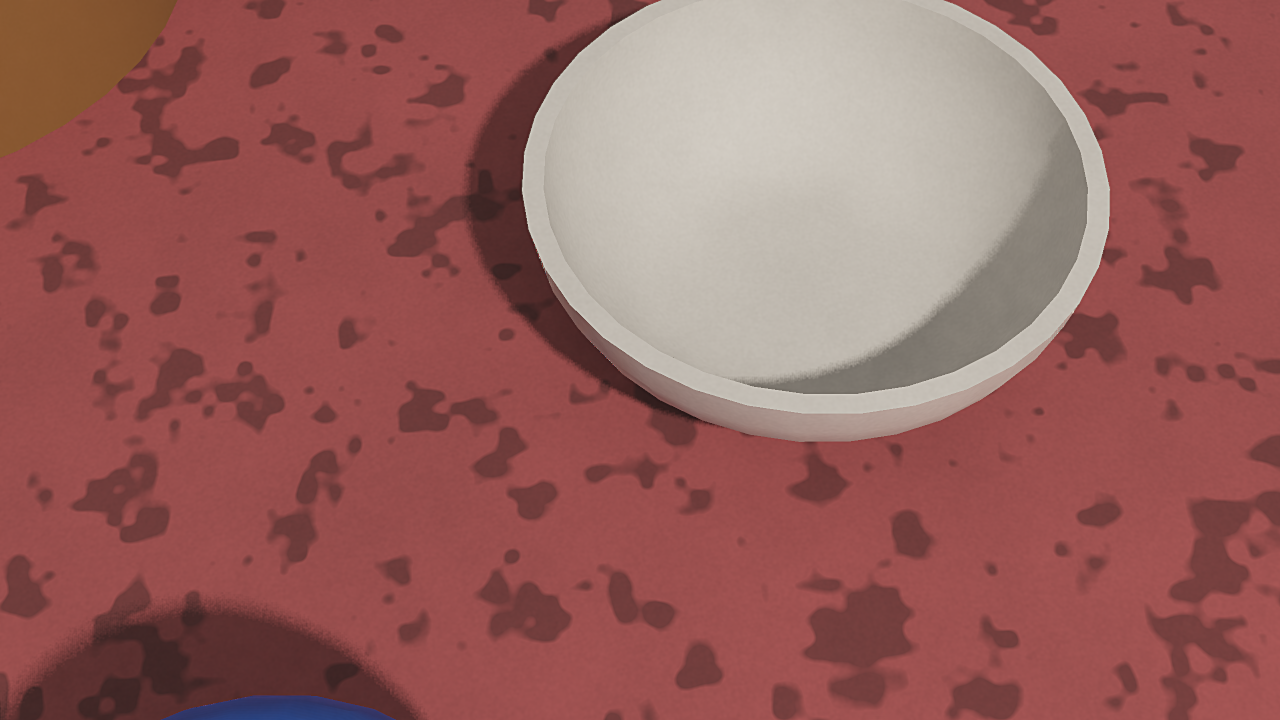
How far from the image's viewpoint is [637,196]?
25.3cm

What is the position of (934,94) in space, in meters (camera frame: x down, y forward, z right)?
(-0.041, 0.254, 0.046)

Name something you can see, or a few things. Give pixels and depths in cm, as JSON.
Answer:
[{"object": "bowl", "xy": [815, 209], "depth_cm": 25.7}]

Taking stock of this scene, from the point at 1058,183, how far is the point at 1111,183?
0.106 feet

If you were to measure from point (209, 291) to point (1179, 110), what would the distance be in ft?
0.532

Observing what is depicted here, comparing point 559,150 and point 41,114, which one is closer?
point 559,150

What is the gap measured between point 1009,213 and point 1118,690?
0.239ft

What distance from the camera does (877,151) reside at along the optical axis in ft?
0.851

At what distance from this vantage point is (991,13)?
0.944 feet

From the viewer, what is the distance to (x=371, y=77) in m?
0.280

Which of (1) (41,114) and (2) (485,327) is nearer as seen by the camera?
(2) (485,327)

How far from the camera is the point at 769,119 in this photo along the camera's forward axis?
0.856 feet

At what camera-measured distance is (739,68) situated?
25.8 cm

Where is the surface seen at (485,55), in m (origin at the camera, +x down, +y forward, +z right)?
(-0.053, 0.283, -0.027)

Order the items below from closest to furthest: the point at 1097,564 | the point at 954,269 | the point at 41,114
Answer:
the point at 1097,564 → the point at 954,269 → the point at 41,114

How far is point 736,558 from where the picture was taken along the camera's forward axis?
22.5 centimetres

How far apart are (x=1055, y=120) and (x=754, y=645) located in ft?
0.288

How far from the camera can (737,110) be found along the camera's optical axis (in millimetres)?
260
